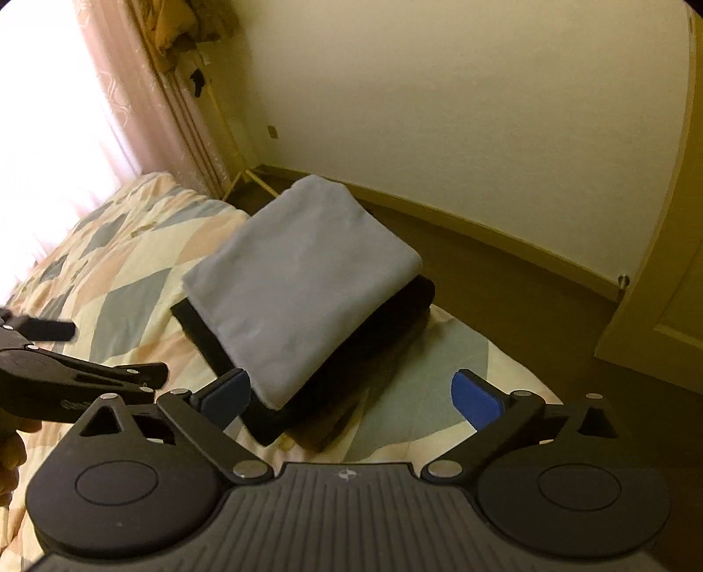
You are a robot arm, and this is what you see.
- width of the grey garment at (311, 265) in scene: 18.9 cm
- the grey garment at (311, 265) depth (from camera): 29.7 cm
